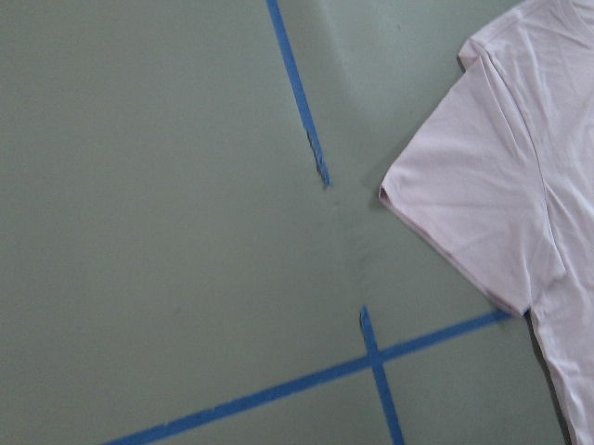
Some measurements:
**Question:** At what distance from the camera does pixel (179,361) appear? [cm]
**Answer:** It's about 32.9 cm away.

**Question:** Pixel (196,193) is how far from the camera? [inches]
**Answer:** Depth: 14.1 in.

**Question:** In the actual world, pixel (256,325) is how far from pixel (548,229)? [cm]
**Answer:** Straight line: 29.2 cm.

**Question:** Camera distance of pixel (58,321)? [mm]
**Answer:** Pixel (58,321) sits about 319 mm away.

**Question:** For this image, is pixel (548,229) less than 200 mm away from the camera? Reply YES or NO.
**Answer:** NO.

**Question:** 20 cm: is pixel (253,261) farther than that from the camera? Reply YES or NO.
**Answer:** YES.

